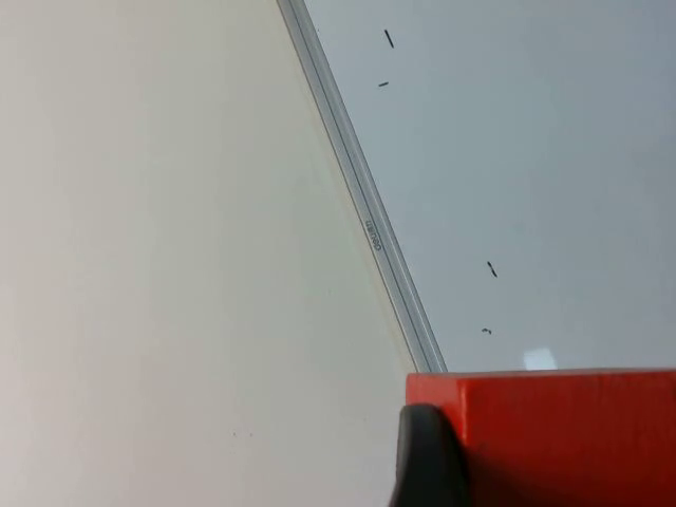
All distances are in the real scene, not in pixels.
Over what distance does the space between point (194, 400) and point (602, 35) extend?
1.338 feet

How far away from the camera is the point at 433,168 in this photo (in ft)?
1.502

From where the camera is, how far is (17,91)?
0.455 meters

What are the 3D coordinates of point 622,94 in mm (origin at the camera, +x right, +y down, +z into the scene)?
(211, -128, 492)

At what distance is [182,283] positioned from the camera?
1.381ft

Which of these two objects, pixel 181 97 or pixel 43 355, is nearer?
pixel 43 355

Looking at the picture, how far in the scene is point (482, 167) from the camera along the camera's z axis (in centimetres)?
46.1

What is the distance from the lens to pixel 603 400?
0.359 feet

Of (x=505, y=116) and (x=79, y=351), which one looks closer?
(x=79, y=351)

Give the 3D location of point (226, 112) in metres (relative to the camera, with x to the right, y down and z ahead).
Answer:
(-0.082, -0.109, 0.464)

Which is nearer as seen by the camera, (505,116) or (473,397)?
(473,397)

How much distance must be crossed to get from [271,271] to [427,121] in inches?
6.24

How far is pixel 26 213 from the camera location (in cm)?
42.7

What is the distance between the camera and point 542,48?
50.0cm

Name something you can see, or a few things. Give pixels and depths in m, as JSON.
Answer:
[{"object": "red cube", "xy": [548, 417], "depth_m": 0.109}]

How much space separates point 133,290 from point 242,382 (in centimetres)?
9.2

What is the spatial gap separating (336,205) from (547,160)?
15.7cm

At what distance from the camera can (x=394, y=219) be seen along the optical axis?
44.3 cm
